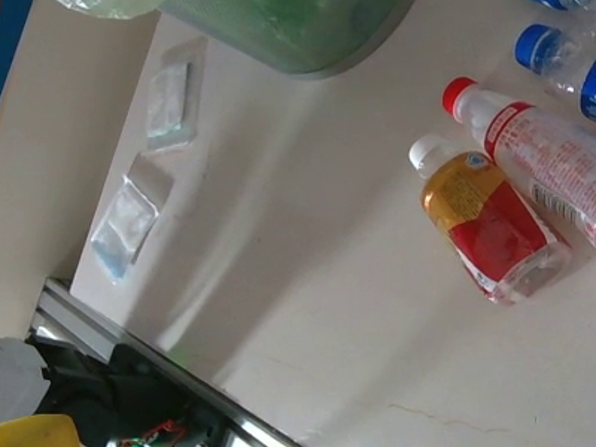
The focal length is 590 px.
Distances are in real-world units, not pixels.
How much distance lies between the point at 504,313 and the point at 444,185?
99mm

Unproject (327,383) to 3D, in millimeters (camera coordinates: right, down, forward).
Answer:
(25, 132, 480)

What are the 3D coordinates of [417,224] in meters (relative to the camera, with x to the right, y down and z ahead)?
(0.095, 0.001, 0.455)

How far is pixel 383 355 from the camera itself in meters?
0.449

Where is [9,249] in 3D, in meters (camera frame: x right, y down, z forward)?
(-0.369, 0.034, 0.790)

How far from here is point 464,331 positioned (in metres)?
0.408

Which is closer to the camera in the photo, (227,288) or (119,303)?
(227,288)

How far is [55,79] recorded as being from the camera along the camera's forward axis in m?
0.777

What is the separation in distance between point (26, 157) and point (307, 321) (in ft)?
1.551

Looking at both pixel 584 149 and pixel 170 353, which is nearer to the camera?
pixel 584 149

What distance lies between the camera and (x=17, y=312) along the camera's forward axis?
817mm

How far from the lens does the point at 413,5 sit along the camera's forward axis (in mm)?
508

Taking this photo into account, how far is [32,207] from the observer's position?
2.616 feet

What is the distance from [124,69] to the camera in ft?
2.734

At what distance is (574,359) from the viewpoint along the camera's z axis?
1.159 feet

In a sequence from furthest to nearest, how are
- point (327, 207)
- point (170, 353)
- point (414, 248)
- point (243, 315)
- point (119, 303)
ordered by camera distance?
point (119, 303) > point (170, 353) > point (243, 315) > point (327, 207) > point (414, 248)

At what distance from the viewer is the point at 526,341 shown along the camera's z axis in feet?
1.235

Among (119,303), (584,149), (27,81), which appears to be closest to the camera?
(584,149)

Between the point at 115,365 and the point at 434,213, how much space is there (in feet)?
1.440

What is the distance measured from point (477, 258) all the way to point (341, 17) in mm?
238

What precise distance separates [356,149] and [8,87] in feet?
1.546

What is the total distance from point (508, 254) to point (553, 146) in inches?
2.75

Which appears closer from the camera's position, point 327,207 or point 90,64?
point 327,207
